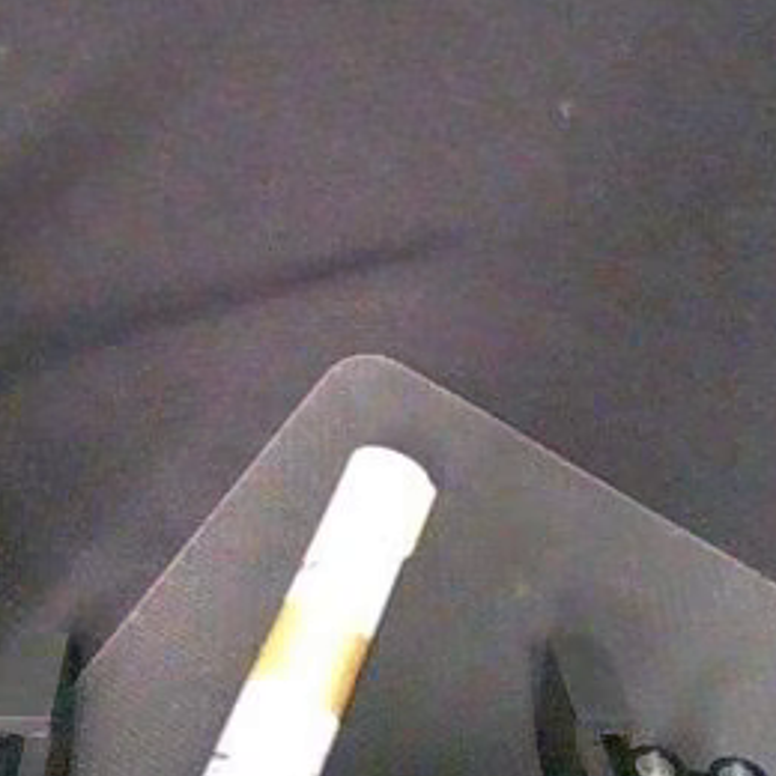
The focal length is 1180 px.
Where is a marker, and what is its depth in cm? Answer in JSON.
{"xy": [308, 670], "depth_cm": 17.6}
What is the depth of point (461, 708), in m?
0.180
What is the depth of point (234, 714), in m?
0.174
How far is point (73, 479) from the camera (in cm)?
20.4
